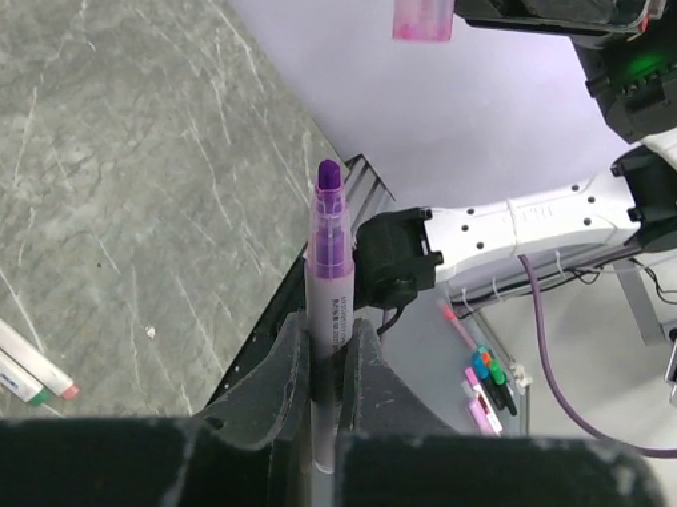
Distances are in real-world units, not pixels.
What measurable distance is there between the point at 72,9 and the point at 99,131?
4.78 inches

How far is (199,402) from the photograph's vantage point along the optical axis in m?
0.42

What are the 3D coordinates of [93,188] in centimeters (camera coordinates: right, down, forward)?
(-19.2, -5.1, 41.8)

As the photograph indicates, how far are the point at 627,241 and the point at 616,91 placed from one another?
0.26 meters

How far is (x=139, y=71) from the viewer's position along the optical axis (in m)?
0.51

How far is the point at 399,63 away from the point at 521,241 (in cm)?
35.2

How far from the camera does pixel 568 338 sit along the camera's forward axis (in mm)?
1005

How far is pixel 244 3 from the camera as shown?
705mm

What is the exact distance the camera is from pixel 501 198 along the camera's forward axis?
783mm

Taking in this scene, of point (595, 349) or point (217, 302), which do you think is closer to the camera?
point (217, 302)

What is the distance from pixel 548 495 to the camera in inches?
1.19

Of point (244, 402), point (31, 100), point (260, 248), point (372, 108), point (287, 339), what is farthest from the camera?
point (372, 108)

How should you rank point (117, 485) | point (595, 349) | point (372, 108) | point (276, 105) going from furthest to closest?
point (595, 349), point (372, 108), point (276, 105), point (117, 485)

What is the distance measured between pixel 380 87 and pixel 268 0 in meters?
0.19

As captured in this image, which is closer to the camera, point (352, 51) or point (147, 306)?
point (147, 306)

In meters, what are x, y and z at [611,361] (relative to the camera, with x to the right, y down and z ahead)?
(0.545, 0.216, 1.011)

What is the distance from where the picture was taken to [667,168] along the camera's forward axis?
17.39 inches

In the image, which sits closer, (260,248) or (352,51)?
(260,248)

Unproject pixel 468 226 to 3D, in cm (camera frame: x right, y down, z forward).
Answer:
(12.2, -2.5, 48.6)

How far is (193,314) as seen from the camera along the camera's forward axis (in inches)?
17.56

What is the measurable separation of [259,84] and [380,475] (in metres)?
0.68

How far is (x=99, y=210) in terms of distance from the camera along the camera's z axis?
1.356 feet

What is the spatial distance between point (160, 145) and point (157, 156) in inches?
0.51
